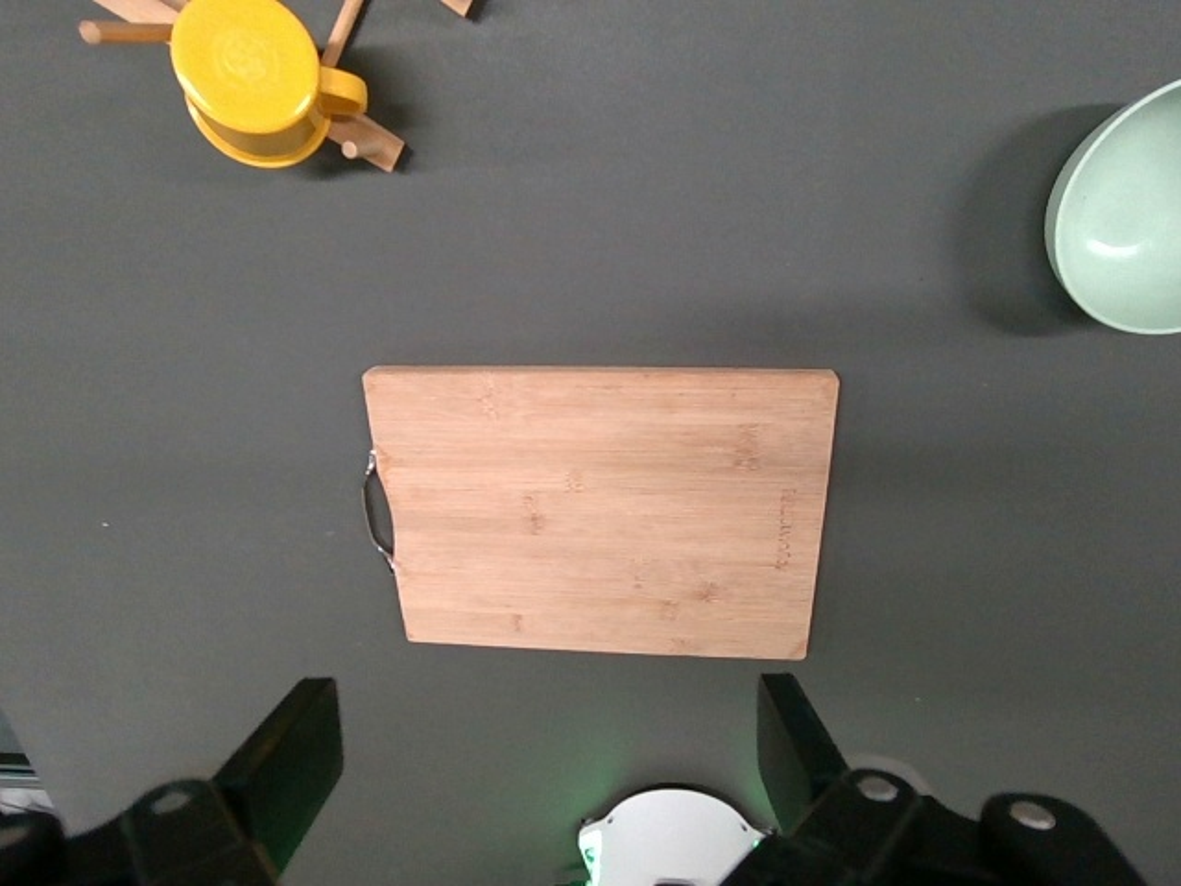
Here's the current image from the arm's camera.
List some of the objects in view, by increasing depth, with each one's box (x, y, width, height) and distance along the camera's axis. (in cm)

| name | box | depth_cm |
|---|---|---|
| yellow mug | [170, 0, 197, 168] | 35.0 |
| light green bowl | [1044, 81, 137, 253] | 42.5 |
| wooden cutting board | [364, 367, 474, 292] | 52.7 |

